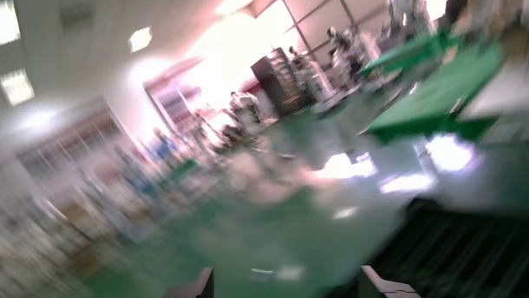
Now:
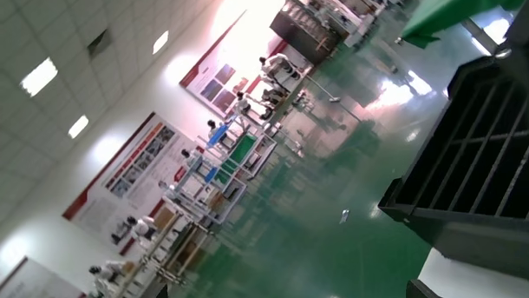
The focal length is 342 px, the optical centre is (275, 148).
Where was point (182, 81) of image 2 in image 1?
[147, 83]
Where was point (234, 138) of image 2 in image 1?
[181, 160]
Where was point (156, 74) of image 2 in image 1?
[123, 67]
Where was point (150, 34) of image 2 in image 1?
[133, 28]
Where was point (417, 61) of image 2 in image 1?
[371, 148]
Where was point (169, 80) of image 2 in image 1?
[134, 78]
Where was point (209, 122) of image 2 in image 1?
[160, 135]
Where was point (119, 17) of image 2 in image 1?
[108, 5]
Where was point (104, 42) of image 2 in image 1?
[84, 22]
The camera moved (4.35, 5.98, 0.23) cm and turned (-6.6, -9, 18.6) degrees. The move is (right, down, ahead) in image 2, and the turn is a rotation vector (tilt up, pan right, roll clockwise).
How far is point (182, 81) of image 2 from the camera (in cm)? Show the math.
Same point in image 1: (147, 83)
Lens distortion: small
Corrected for the turn = (147, 83) rotated by (6.6, 9, -18.6) degrees = (183, 81)
Parallax in x = 183 - 182 = 1 px, too small to triangulate
Depth ≈ 795.0 cm
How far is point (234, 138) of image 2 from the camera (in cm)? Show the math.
Same point in image 1: (181, 160)
Lens distortion: small
Corrected for the turn = (181, 160) rotated by (6.6, 9, -18.6) degrees = (238, 141)
Parallax in x = 238 - 234 = 4 px, too small to triangulate
Depth ≈ 733.0 cm
